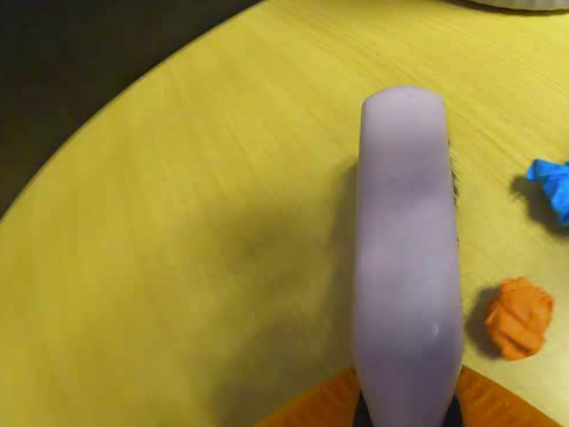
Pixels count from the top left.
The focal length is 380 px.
Give the depth of the spot at pixel (235, 283) relative to the camera. No need to be exact. Answer: Close to 20 centimeters.
Judge whether the spot at pixel (466, 75) lies more than 40 centimeters away from the camera. Yes or no? Answer: no
how far is it the spot at pixel (428, 35) to the spot at pixel (507, 48)
No need to be exact. Answer: Best guess: 6 centimeters.
